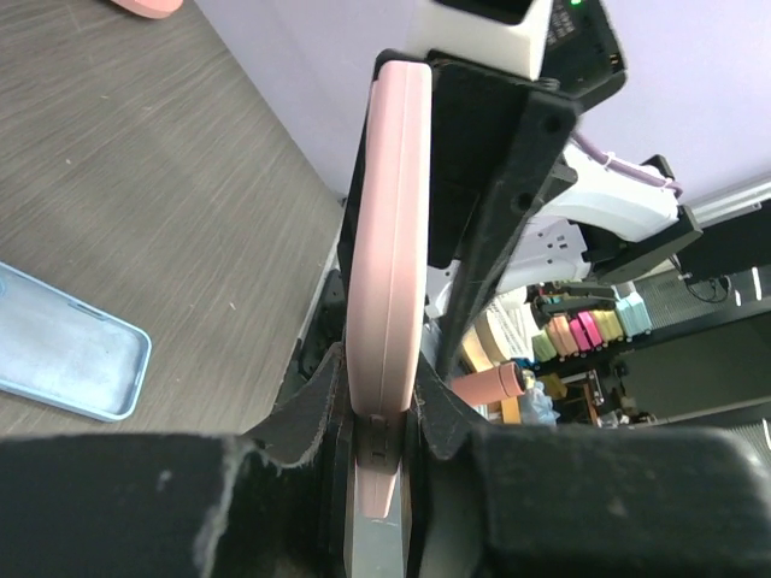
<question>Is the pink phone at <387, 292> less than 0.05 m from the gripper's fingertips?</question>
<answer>no</answer>
